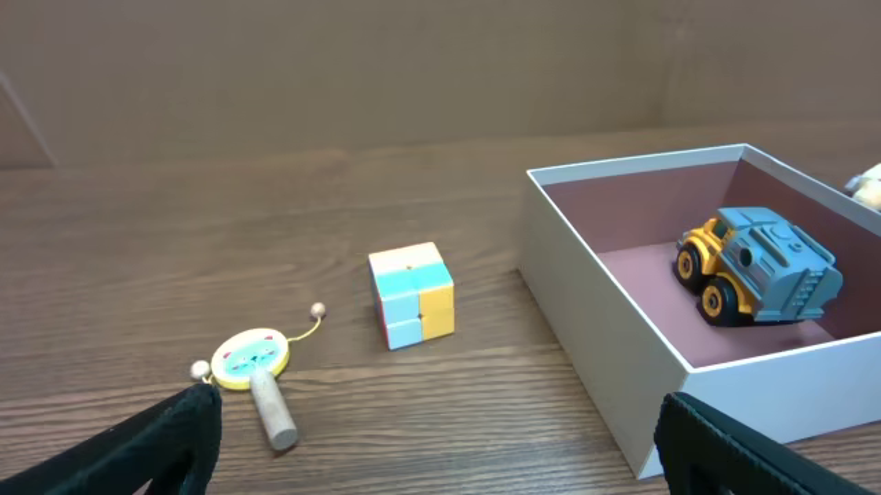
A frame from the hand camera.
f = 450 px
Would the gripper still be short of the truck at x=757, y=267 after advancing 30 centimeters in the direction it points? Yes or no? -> no
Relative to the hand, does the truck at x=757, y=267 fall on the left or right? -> right
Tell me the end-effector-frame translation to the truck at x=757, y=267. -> right by 20.5 centimeters, down by 6.7 centimeters, forward by 18.4 centimeters
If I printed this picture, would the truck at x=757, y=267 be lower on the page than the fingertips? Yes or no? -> no
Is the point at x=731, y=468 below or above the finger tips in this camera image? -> below
